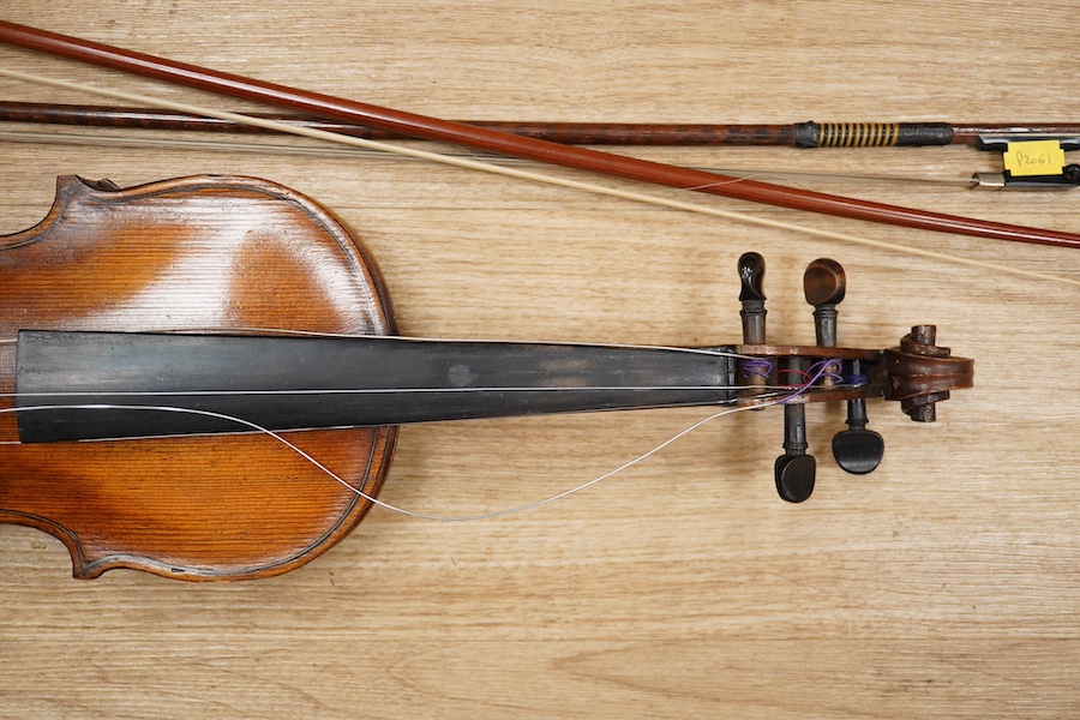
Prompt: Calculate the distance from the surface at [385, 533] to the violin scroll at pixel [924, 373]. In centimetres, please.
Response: Approximately 24.4 cm.

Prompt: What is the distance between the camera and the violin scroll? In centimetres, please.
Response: Approximately 39.5 cm.

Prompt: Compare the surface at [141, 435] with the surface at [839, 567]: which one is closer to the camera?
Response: The surface at [141, 435].

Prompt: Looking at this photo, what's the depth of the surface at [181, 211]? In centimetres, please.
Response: Approximately 39.7 cm.

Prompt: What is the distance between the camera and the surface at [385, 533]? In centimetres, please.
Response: Approximately 45.3 cm.

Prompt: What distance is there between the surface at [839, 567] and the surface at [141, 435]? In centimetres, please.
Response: Approximately 31.4 cm.

